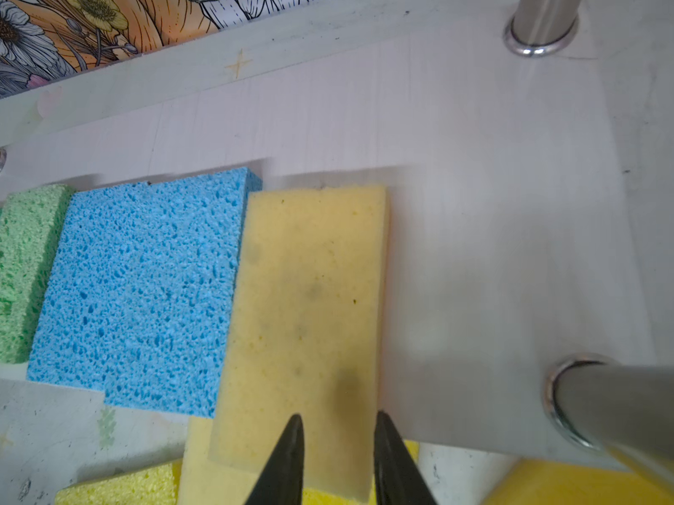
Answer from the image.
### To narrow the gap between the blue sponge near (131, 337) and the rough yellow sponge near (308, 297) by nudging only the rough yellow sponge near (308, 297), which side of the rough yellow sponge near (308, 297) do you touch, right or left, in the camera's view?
right

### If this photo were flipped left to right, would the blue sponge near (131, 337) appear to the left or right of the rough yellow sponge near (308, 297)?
right

